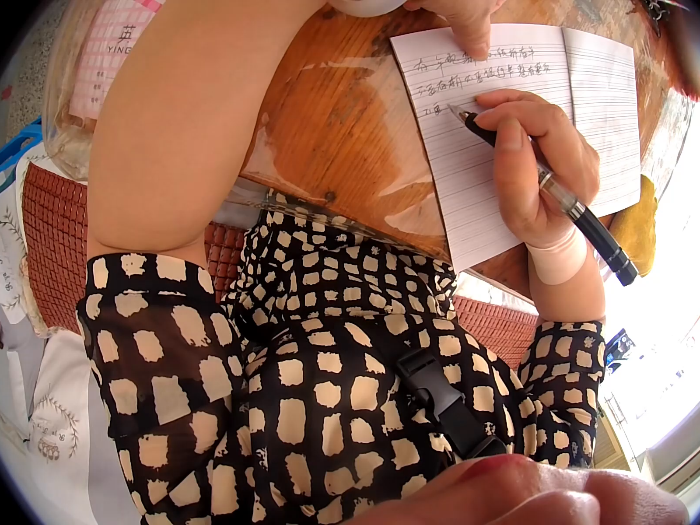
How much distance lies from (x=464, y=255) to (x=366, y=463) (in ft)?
0.57

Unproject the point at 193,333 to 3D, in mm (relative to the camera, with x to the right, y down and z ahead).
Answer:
(-82, 36, 119)

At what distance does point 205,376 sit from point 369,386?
0.11m

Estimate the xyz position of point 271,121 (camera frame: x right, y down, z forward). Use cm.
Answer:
(-4.7, -8.2, 13.7)

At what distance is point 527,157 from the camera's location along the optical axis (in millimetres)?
97

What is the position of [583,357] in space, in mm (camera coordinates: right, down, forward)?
(233, 95, 180)

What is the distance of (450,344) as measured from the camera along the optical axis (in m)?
0.21

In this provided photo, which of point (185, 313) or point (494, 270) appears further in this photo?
point (494, 270)

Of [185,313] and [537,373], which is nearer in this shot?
[185,313]

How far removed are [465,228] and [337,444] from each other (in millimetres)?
180

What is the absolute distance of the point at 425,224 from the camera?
0.19 m

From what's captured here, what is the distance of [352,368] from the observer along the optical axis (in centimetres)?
17.1

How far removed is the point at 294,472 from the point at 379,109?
0.22 m

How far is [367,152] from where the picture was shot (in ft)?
0.51

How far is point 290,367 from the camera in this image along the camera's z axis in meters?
0.16

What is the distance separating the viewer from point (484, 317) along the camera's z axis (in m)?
0.66

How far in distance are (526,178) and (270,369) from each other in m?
0.18

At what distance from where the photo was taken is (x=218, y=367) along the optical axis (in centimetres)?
12.5

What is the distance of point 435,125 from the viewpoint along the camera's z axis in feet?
0.48

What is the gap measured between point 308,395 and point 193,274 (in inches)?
3.97
